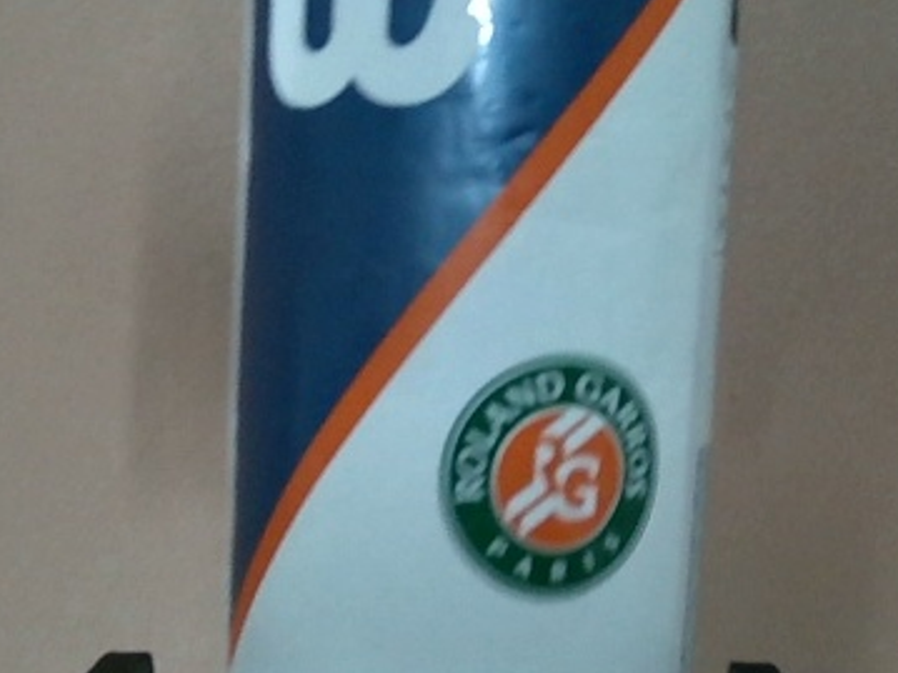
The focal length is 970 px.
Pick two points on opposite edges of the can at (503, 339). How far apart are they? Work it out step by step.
Actual span ≈ 6.3 cm
Opposite edges: (238, 328), (713, 348)
Span in pixels = √((713 - 238)² + (348 - 328)²) = 475 px
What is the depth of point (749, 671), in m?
0.145
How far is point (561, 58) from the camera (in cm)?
11.2
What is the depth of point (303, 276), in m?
0.120
